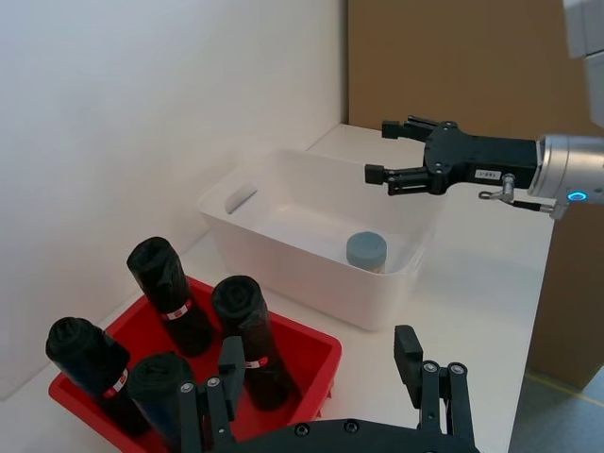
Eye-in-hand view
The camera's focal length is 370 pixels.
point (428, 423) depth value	14.0 cm.
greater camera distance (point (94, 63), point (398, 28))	Point (398, 28).
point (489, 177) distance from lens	33.8 cm.
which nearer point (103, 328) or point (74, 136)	Point (74, 136).
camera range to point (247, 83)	62.4 cm.
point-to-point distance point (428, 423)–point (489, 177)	26.0 cm.
